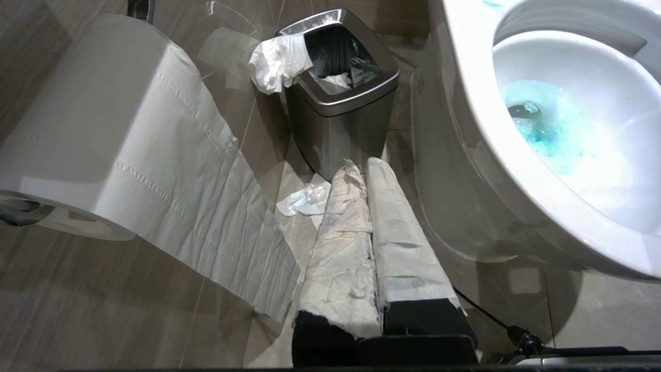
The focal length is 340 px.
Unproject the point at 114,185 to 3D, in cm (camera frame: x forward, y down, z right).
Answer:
(14.8, -0.4, -9.5)

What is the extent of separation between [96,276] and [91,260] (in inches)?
0.61

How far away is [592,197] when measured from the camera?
0.520m

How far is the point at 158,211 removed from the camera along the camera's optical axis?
0.177m

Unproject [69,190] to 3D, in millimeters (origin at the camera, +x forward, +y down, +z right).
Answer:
(136, -1, -106)

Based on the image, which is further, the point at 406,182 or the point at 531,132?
the point at 406,182

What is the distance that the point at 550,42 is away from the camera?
0.523 m

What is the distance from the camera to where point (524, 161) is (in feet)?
1.181

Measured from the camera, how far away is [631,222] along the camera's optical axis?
0.460m

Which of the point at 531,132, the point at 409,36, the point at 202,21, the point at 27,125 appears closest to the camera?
the point at 27,125

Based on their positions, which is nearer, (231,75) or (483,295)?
(231,75)

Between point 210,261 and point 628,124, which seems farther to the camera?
point 628,124

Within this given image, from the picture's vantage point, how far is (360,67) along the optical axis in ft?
2.182

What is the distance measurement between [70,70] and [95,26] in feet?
0.098

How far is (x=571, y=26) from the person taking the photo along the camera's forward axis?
0.511m

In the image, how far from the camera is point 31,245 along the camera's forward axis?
0.685ft

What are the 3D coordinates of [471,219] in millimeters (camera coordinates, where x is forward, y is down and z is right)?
(670, 54, 288)

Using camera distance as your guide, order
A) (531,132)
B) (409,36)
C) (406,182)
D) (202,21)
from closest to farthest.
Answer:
(202,21)
(531,132)
(406,182)
(409,36)

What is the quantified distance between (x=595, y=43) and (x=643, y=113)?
136 mm

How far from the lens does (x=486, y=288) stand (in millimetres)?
731

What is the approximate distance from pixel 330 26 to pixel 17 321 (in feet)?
1.981

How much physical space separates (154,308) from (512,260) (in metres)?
0.734

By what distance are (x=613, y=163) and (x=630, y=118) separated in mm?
77
